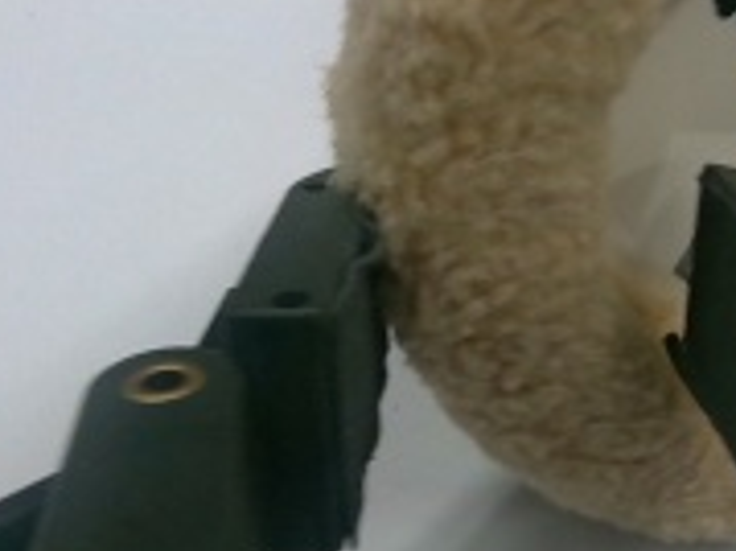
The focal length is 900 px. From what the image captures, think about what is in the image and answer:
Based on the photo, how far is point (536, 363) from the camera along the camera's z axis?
97mm

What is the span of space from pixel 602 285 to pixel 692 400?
0.069 feet

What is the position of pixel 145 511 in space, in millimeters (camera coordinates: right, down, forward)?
(-15, 16, 63)

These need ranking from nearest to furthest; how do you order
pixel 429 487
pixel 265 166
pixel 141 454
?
1. pixel 141 454
2. pixel 429 487
3. pixel 265 166

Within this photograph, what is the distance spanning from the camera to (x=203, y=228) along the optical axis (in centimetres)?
17.7

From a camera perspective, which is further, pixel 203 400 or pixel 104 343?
pixel 104 343

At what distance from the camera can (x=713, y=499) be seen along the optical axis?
111mm

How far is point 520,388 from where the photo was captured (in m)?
0.10

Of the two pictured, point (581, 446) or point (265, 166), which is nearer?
point (581, 446)

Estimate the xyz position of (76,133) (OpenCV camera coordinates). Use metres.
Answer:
(-0.060, -0.030, 0.196)

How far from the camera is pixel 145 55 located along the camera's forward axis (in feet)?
0.69

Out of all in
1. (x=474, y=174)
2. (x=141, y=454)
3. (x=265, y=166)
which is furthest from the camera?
(x=265, y=166)

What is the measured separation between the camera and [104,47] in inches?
8.35

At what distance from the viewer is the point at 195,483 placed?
0.07 meters

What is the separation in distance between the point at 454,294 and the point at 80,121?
12.9cm

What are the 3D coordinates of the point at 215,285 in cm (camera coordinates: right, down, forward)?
(-2.7, 0.2, 16.9)

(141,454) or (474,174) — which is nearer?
(141,454)

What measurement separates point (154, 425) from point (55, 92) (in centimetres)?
15.1

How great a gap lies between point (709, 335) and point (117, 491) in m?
0.06

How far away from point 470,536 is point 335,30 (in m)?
0.12

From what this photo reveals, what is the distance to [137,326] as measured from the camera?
6.48 inches

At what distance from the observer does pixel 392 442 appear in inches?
5.78

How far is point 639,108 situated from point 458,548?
73 mm
